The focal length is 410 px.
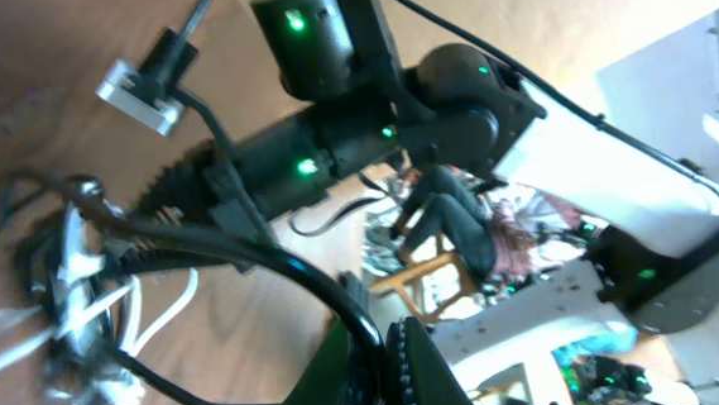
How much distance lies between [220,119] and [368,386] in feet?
1.808

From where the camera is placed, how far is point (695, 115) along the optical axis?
321.4cm

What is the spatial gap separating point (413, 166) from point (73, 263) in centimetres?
24.8

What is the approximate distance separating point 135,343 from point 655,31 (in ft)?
3.207

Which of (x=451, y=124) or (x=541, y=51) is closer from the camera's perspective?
(x=451, y=124)

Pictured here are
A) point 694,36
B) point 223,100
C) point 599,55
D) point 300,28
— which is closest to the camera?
point 300,28

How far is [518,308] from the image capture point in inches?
16.20

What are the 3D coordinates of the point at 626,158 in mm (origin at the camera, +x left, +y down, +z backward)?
(-181, -30, -267)

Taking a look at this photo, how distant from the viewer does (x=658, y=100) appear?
3.171 m

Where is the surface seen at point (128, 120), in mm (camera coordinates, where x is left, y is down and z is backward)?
(239, -85, -434)

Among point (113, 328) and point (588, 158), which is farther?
point (113, 328)

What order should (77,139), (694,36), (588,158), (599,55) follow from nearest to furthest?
(588,158) < (77,139) < (599,55) < (694,36)

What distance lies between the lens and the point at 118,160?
40.5 cm

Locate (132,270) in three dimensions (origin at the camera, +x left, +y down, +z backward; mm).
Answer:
(143, 43, -267)

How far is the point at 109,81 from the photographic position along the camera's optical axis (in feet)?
0.718

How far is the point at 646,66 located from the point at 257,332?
3689mm

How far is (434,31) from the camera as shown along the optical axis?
0.782m

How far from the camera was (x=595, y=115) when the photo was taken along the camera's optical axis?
264 mm

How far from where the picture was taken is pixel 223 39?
2.168 ft

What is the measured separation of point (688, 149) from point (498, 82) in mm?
4211

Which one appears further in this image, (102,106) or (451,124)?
(102,106)

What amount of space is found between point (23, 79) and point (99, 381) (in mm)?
257

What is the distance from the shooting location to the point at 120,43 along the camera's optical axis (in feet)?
1.531
